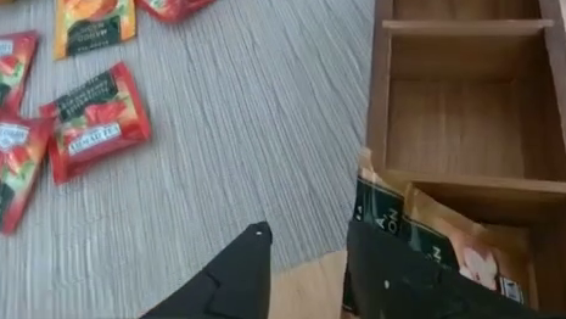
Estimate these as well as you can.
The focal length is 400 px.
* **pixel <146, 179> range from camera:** 22.2 cm
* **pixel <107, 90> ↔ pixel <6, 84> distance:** 8.8 cm
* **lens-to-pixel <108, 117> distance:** 23.9 cm
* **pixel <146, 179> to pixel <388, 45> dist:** 14.6 cm
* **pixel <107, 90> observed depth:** 25.4 cm
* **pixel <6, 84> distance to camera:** 27.5 cm
